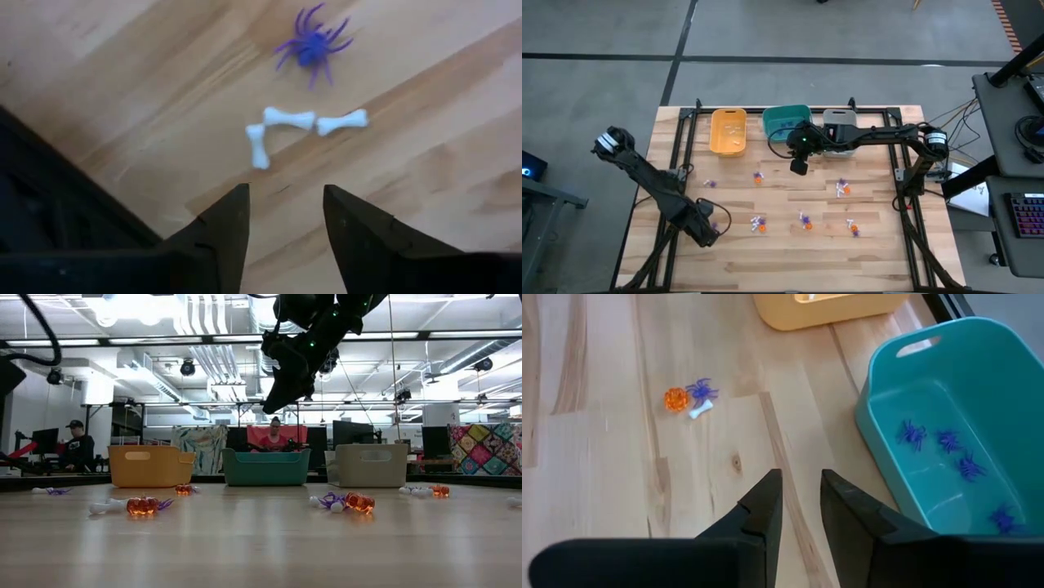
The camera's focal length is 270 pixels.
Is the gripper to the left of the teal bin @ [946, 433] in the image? Yes
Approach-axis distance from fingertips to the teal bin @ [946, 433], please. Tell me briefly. Looking down the gripper's axis, the fingertips are behind the teal bin @ [946, 433] by 160 millimetres.
